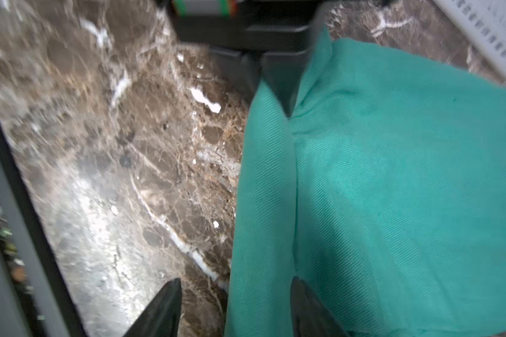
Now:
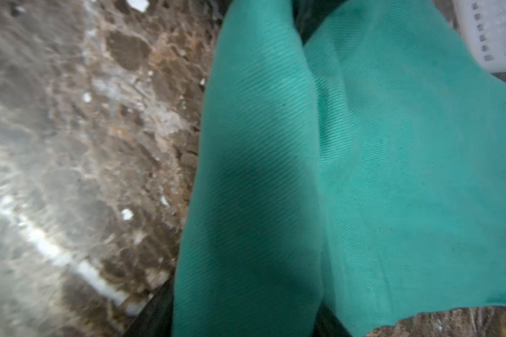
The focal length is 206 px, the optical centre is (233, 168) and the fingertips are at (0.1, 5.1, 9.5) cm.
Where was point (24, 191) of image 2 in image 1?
[169, 212]
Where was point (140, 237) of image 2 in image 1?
[223, 239]
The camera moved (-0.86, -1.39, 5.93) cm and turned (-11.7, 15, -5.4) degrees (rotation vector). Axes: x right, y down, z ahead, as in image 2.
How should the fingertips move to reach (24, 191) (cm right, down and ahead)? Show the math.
Match in image 1: (169, 212)
Lens distortion: small
With the camera's turn undone = (169, 212) rotated by (11.7, -15, 5.4) degrees = (103, 162)
Disparity in x = 103 - 24 = 79 px
Pixels from centre = 103 - 233 = -130 px
Depth = (focal length * move right - pixels from centre * move ahead) / disparity = (206 * (-0.86) - (-130) * 5.93) / 79 = (-177.16 - (-770.9)) / 79 = 593.74 / 79 = 7.5 cm
Right of the camera = (x - centre x) * depth / focal length = (24 - 233) * 7.5 / 206 = -7.6 cm
Down from the camera = (y - centre y) * depth / focal length = (191 - 168) * 7.5 / 206 = 0.8 cm
From the fingertips = (right, down, depth) - fingertips = (-7.6, 0.8, 7.5) - (0.1, 5.1, 9.5) = (-7.7, -4.3, -2.0) cm
Would the fingertips close on that exact spot? no
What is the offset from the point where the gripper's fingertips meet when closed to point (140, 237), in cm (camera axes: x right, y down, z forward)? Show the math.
Match in image 1: (223, 239)
Lens distortion: small, but non-square pixels can throw off triangulation
Depth ≈ 9.1 cm
Right of the camera ≈ -4.1 cm
Down from the camera ≈ 2.8 cm
From the fingertips = (right, down, depth) - fingertips = (-4.1, 2.8, 9.1) - (0.1, 5.1, 9.5) = (-4.2, -2.3, -0.4) cm
Would the fingertips close on that exact spot? no
